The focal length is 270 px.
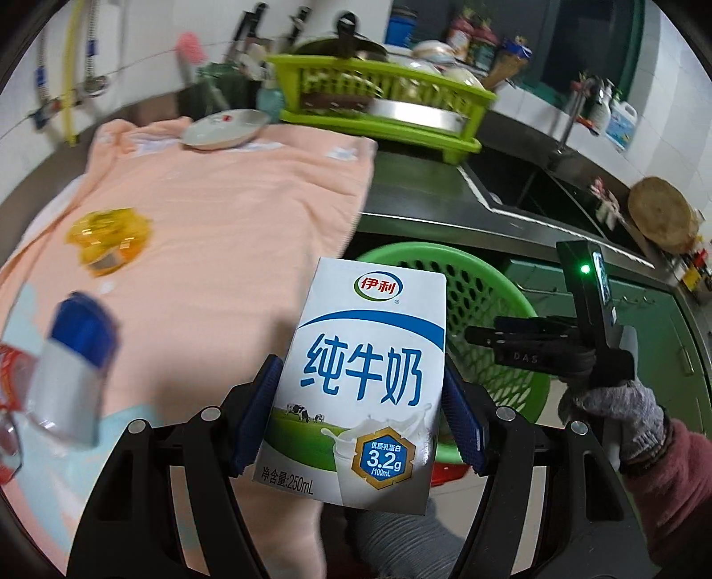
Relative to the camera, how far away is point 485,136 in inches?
26.89

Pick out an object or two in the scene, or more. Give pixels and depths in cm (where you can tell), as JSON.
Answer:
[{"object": "crumpled yellow wrapper", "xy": [107, 236]}, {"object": "peach towel", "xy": [232, 214], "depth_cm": 28.6}]

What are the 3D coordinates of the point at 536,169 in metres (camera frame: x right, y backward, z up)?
(0.602, -0.723, 0.403)

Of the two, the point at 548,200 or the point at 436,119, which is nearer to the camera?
the point at 436,119

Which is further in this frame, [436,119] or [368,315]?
[436,119]

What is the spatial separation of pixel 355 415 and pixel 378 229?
0.293 metres

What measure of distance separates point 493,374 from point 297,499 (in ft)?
1.056

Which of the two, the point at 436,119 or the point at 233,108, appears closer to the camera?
the point at 436,119

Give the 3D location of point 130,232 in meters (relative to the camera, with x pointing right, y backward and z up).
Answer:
(-0.239, -0.209, 0.059)

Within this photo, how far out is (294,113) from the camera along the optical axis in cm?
41.4

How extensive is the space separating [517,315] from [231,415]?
35.8 cm

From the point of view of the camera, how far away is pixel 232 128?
1.492 ft

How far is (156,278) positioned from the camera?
21.6cm

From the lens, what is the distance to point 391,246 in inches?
13.53

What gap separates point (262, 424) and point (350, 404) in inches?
1.29

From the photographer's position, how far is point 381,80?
370 millimetres

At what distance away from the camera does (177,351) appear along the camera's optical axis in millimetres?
176

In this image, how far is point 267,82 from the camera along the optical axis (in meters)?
0.440
